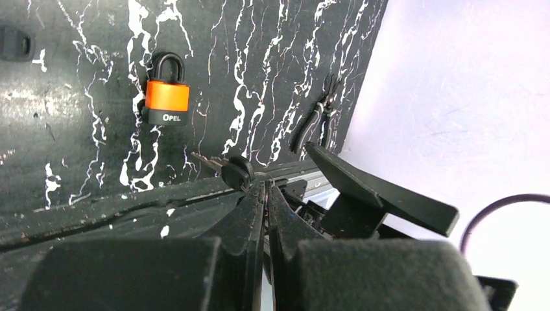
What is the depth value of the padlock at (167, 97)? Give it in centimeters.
roughly 27.6 centimeters

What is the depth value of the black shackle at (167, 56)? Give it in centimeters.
roughly 27.1 centimeters

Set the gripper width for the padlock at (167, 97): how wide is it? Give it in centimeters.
roughly 4.1 centimeters

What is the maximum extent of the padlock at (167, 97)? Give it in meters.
roughly 0.070 meters

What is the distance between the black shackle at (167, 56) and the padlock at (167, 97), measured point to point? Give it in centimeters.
roughly 3.9 centimeters

